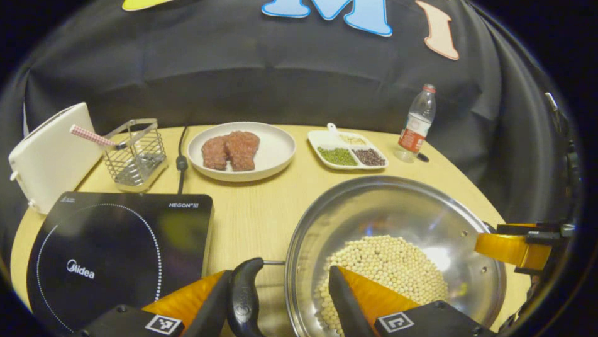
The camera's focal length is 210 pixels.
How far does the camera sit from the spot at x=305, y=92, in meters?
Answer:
0.499 m
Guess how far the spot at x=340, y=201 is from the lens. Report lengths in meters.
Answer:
0.218 m
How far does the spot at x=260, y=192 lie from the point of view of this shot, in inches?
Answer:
12.2 in
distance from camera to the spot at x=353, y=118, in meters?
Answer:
0.574 m
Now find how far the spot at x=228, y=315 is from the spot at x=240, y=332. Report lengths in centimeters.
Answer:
1.7 cm
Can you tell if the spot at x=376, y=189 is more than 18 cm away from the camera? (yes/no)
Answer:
yes
